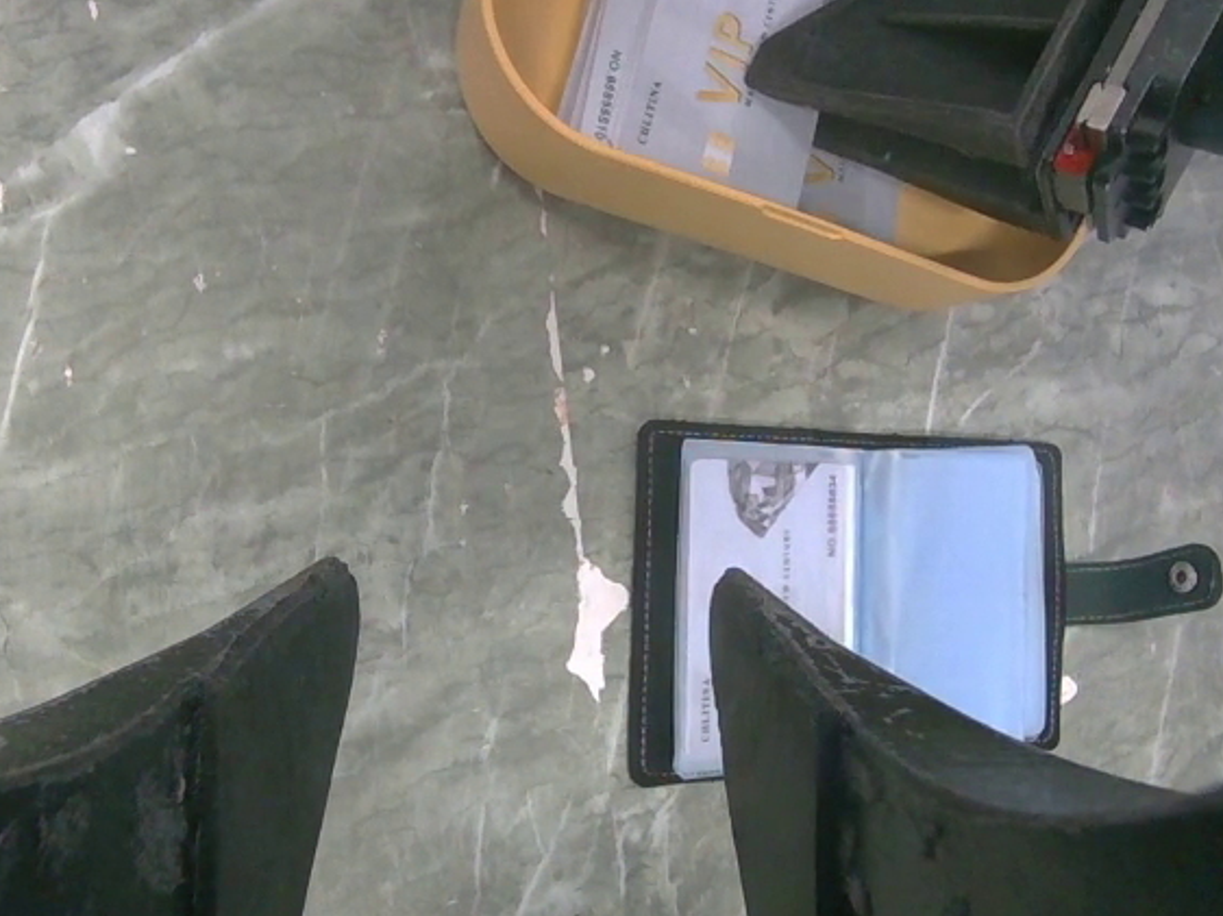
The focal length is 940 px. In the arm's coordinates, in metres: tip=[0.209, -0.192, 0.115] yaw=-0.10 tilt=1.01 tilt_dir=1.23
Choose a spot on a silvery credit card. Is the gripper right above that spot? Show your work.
Silvery credit card: at (767, 512)
Going straight down, the gripper lands at: (401, 567)
Gap right in the picture: about 0.105 m
Gap up in the picture: about 0.017 m
Picture right, in the arm's axes = (cos(yaw), sin(yaw)) = (cos(-0.10), sin(-0.10)) = (0.995, -0.100)
Picture up, in the arm's axes = (-sin(yaw), cos(yaw)) = (0.100, 0.995)
Move = gap right * picture right + gap up * picture up = 0.105 * (0.995, -0.100) + 0.017 * (0.100, 0.995) = (0.106, 0.006) m
Target = tip + move = (0.209, -0.192) + (0.106, 0.006) = (0.315, -0.186) m
Distance to move = sqrt(0.106^2 + 0.006^2) = 0.106 m
Lined up (within 0.02 m)? 0.106 >= 0.02, so no
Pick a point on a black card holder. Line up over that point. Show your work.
Black card holder: at (1158, 586)
Going straight down, the gripper lands at: (401, 567)
Gap right in the picture: about 0.272 m
Gap up in the picture: about -0.006 m
Picture right, in the arm's axes = (cos(yaw), sin(yaw)) = (cos(-0.10), sin(-0.10)) = (0.995, -0.100)
Picture up, in the arm's axes = (-sin(yaw), cos(yaw)) = (0.100, 0.995)
Move = gap right * picture right + gap up * picture up = 0.272 * (0.995, -0.100) + (-0.006) * (0.100, 0.995) = (0.270, -0.033) m
Target = tip + move = (0.209, -0.192) + (0.270, -0.033) = (0.479, -0.225) m
Distance to move = sqrt(0.270^2 + (-0.033)^2) = 0.272 m
Lined up before the move (within 0.02 m)? 0.272 >= 0.02, so no
